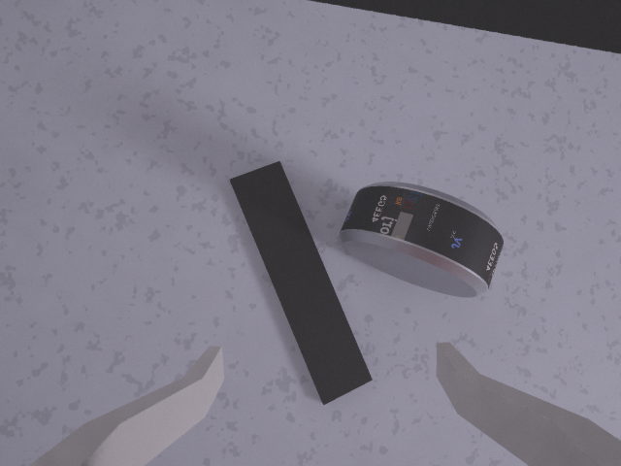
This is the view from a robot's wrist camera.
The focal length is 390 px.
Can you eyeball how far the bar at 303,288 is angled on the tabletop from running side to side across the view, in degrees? 67 degrees.
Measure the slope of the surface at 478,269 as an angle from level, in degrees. 26 degrees.
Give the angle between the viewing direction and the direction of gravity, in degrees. 12 degrees.
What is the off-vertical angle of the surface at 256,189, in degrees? 90 degrees.
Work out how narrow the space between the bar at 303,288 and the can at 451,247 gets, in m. 0.018 meters.
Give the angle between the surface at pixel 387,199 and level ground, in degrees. 50 degrees.
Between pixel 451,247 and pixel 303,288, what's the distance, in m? 0.100 meters.
